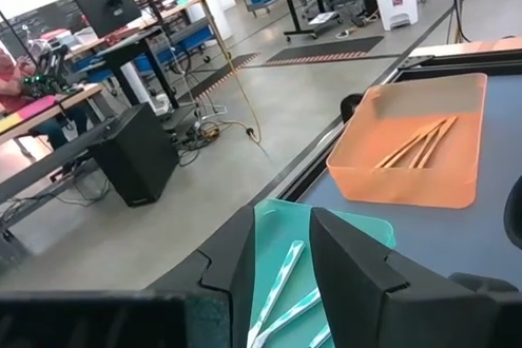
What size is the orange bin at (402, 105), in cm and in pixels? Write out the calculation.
Physical size ≈ 19.7 cm
Edge pixels: (344, 132), (479, 142)
Apparent size = sqrt((479 - 344)^2 + (142 - 132)^2) = 135 px
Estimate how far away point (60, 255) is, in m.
2.314
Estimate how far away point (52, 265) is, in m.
2.251
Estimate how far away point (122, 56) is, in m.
3.159
